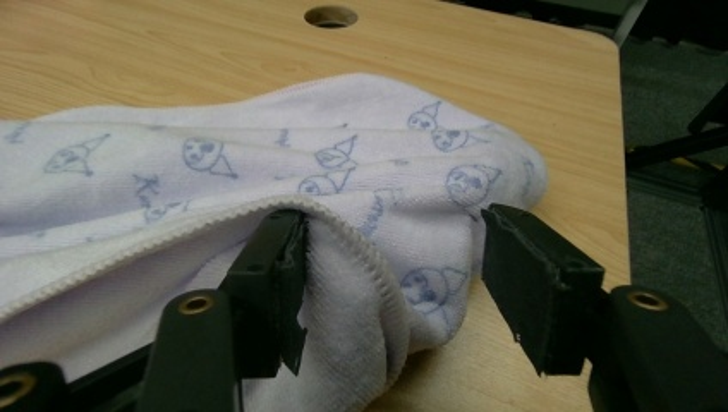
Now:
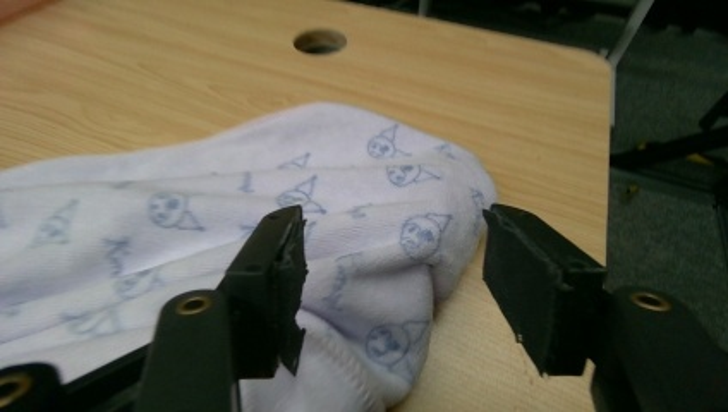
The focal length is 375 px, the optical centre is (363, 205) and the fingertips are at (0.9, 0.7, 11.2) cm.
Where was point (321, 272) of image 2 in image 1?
[357, 201]
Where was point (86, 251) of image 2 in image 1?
[114, 185]
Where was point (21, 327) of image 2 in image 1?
[45, 244]
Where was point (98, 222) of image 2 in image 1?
[131, 157]
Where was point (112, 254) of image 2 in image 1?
[140, 192]
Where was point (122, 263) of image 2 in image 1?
[151, 202]
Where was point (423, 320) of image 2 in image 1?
[462, 271]
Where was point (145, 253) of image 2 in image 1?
[174, 194]
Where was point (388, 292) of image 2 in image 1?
[427, 234]
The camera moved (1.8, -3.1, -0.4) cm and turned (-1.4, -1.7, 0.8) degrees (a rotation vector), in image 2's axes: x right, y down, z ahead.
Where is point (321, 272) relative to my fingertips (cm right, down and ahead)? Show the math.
In image 1: (357, 201)
Lens distortion: small
With the camera's turn undone = (357, 201) rotated by (1.4, 1.7, -0.8) degrees = (368, 192)
Parallax in y = 192 - 272 = -80 px
Pixels from centre = 192 - 205 = -13 px
Depth = (focal length * move down - pixels from centre * move ahead) / parallax = (375 * (-3.1) - (-13) * (-0.4)) / (-80) = (-1162.5 - 5.2) / (-80) = -1167.7 / (-80) = 14.6 cm
Right of the camera = (x - centre x) * depth / focal length = (321 - 363) * 14.6 / 375 = -1.6 cm
Down from the camera = (y - centre y) * depth / focal length = (272 - 205) * 14.6 / 375 = 2.6 cm
Offset = (right, down, depth) - fingertips = (-1.6, 2.6, 14.6) - (0.9, 0.7, 11.2) = (-2.5, 1.9, 3.4) cm
Would the fingertips close on that exact spot? no
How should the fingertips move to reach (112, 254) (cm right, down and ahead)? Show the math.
In image 1: (140, 192)
Lens distortion: small
With the camera's turn undone = (140, 192) rotated by (1.4, 1.7, -0.8) degrees = (154, 186)
Parallax in y = 186 - 254 = -68 px
Pixels from centre = 186 - 205 = -19 px
Depth = (focal length * move down - pixels from centre * move ahead) / parallax = (375 * (-3.1) - (-19) * (-0.4)) / (-68) = (-1162.5 - 7.6) / (-68) = -1170.1 / (-68) = 17.2 cm
Right of the camera = (x - centre x) * depth / focal length = (112 - 363) * 17.2 / 375 = -11.5 cm
Down from the camera = (y - centre y) * depth / focal length = (254 - 205) * 17.2 / 375 = 2.2 cm
Offset = (right, down, depth) - fingertips = (-11.5, 2.2, 17.2) - (0.9, 0.7, 11.2) = (-12.4, 1.5, 6.0) cm
Would the fingertips close on that exact spot? no
